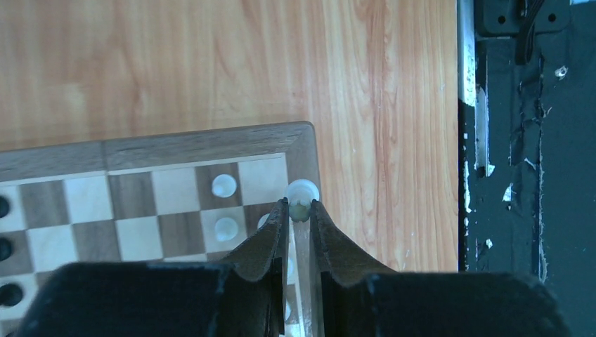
So how far away from us is the surface at (x=457, y=70) in this picture?
Options: 50.8 cm | 24.0 cm | 107.4 cm | 11.4 cm
24.0 cm
camera to the surface at (x=60, y=16) distance pls
Options: 10.0 cm | 104.0 cm | 21.8 cm | 47.7 cm
21.8 cm
For this image, determine the depth of the surface at (x=391, y=70).
Options: 23.7 cm | 11.5 cm
23.7 cm
I want to know how far the surface at (x=574, y=121) is from the camera.
Options: 50.8 cm | 35.3 cm | 24.5 cm
24.5 cm
